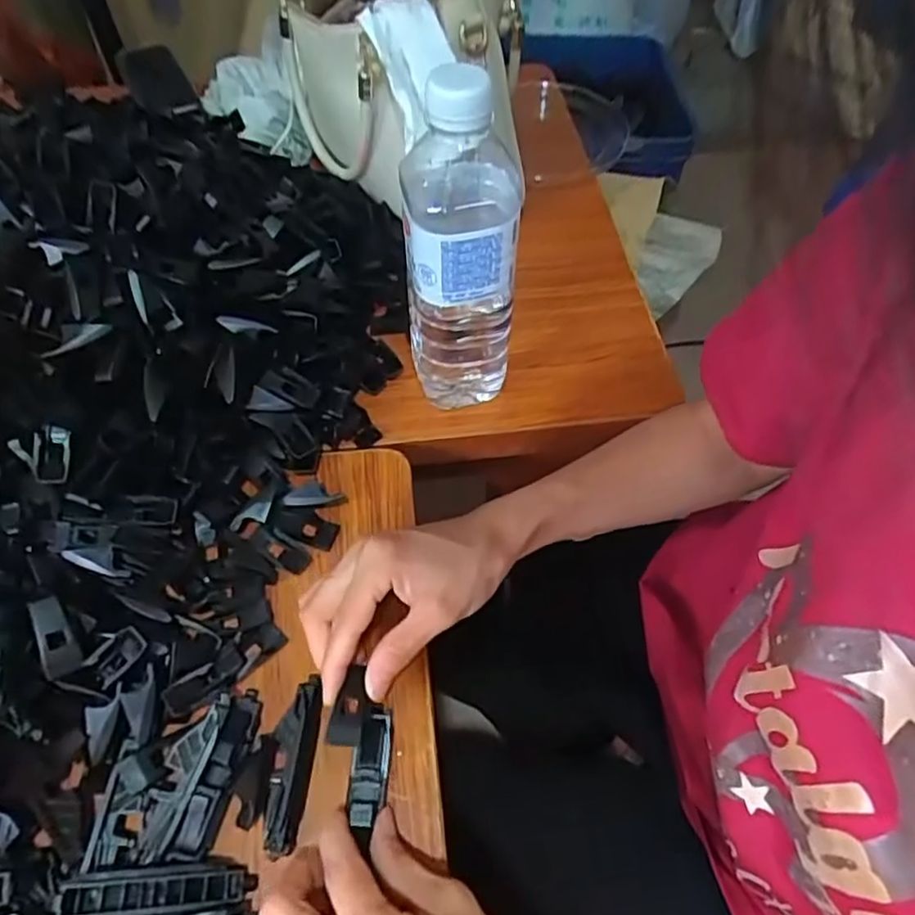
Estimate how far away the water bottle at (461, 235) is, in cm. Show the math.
Endpoints: (452, 61), (472, 405)
True size ≈ 20.8 cm
Apparent size = sqrt((472 - 452)^2 + (405 - 61)^2) = 345 px
Focal length ≈ 650 px
Depth = focal length * true size / apparent size = 650 * 20.8 / 345 = 39.2 cm
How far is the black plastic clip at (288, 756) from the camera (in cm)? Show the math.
Endpoints: (303, 683), (278, 858)
True size ≈ 8.9 cm
Apparent size = sqrt((303 - 278)^2 + (858 - 683)^2) = 177 px
Depth = focal length * true size / apparent size = 650 * 8.9 / 177 = 32.7 cm
